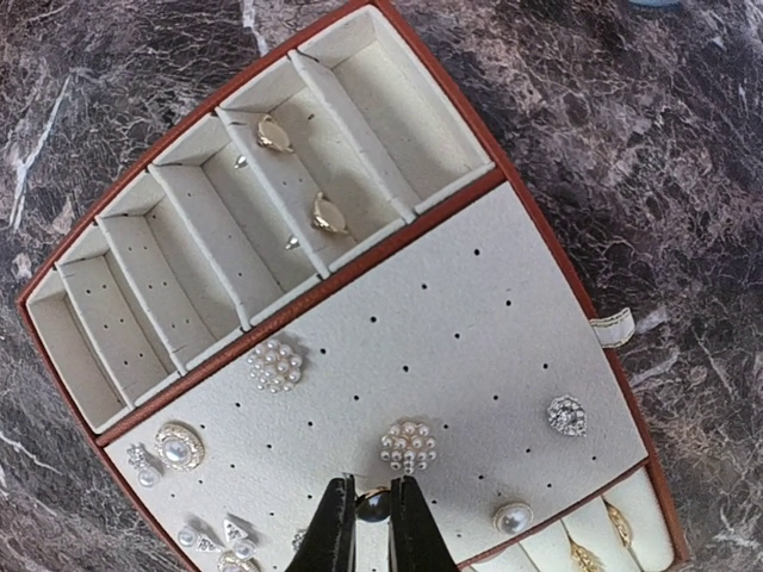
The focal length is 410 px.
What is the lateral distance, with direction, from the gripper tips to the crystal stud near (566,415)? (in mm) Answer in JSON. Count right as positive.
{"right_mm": 50}

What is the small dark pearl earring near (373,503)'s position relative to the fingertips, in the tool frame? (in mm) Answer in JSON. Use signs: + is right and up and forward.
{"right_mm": 0, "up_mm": -3, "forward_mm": -1}

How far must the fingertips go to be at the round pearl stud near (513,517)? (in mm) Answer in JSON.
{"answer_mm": 41}

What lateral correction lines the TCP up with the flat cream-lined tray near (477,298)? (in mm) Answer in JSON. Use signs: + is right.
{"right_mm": 24}

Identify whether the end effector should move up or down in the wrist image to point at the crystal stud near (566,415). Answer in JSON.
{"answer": "up"}

